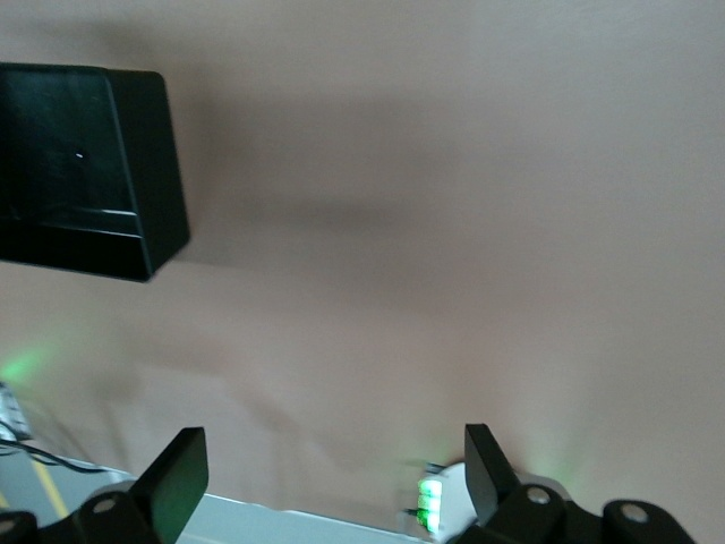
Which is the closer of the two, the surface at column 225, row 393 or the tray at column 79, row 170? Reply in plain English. In the depth comparison of the surface at column 225, row 393 and the tray at column 79, row 170, the closer one is the tray at column 79, row 170.
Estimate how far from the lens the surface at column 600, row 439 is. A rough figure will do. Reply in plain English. Seen from the camera, the surface at column 600, row 439 lies at a depth of 60 cm.
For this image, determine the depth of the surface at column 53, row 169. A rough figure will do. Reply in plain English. The surface at column 53, row 169 lies at roughly 59 cm from the camera.
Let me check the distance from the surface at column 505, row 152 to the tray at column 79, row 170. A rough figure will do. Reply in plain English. The actual distance between the surface at column 505, row 152 and the tray at column 79, row 170 is close to 55 cm.
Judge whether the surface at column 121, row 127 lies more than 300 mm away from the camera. yes
